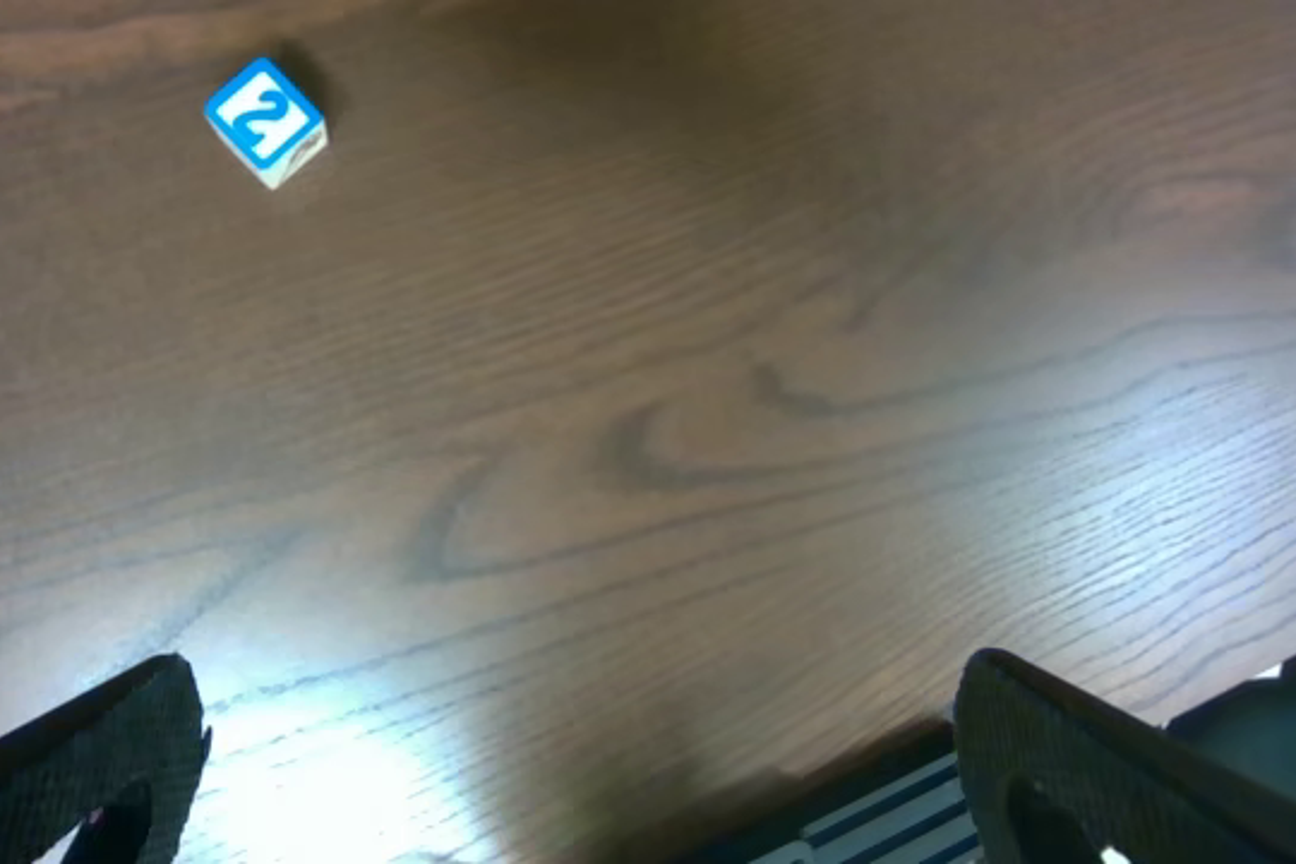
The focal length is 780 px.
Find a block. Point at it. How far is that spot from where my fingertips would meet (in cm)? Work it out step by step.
Where the fingertips would meet: at (565, 714), depth ≈ 9.5 cm
Block: at (267, 121), depth ≈ 27.1 cm
Ahead = object depth - fingertip depth = 27.1 - 9.5 = 17.6 cm
Right of the fingertips ≈ -10.4 cm
Down from the fingertips ≈ -14.2 cm
Distance = √(ahead² + right² + down²) = √(17.6² + (-10.4)² + (-14.2)²) = 24.9 cm
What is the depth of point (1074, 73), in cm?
38.7
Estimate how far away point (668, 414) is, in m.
0.347
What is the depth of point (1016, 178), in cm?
38.3
